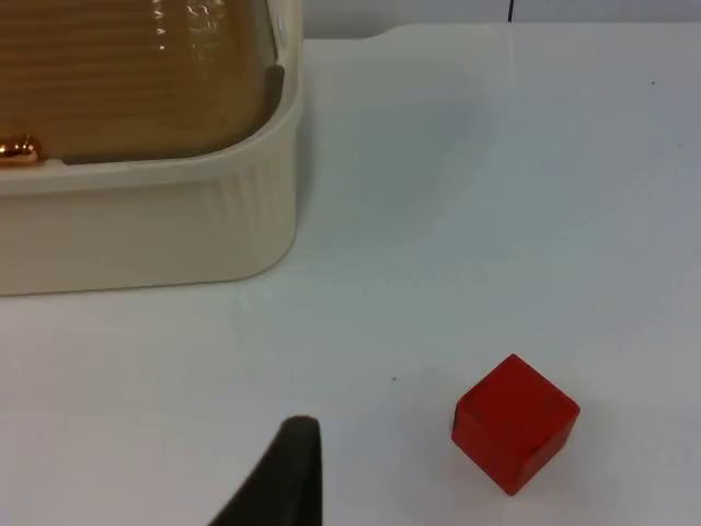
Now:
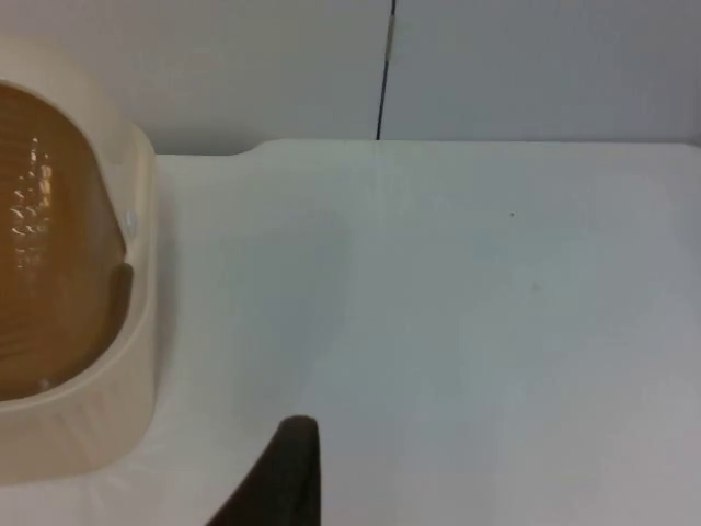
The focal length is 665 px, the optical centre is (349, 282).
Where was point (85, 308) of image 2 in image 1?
[244, 87]
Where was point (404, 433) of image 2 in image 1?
[533, 264]
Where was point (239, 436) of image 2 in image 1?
[370, 259]
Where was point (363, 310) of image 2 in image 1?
[492, 163]
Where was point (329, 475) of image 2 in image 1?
[456, 293]
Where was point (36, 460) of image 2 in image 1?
[193, 249]
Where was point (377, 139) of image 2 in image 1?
[509, 21]
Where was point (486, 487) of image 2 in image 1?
[619, 311]
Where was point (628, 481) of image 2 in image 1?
out of view
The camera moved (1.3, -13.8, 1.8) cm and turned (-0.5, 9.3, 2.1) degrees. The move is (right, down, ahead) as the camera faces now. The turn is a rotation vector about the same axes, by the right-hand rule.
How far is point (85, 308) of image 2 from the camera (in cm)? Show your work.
Same point in image 1: (244, 87)
Lens distortion: small
Corrected for the turn = (244, 87) rotated by (0.5, -9.3, -2.1) degrees = (121, 79)
Shift in y = 79 - 308 = -229 px
Pixels from centre = 79 - 282 = -203 px
Depth = (focal length * move down - pixels from centre * move ahead) / shift = (665 * (-13.8) - (-203) * 1.8) / (-229) = (-9177 - (-365.4)) / (-229) = -8811.6 / (-229) = 38.5 cm
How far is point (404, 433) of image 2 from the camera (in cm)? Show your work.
Same point in image 1: (533, 264)
Lens distortion: small
Corrected for the turn = (533, 264) rotated by (0.5, -9.3, -2.1) degrees = (420, 254)
Shift in y = 254 - 433 = -179 px
Pixels from centre = 254 - 282 = -28 px
Depth = (focal length * move down - pixels from centre * move ahead) / shift = (665 * (-13.8) - (-28) * 1.8) / (-179) = (-9177 - (-50.4)) / (-179) = -9126.6 / (-179) = 51.0 cm
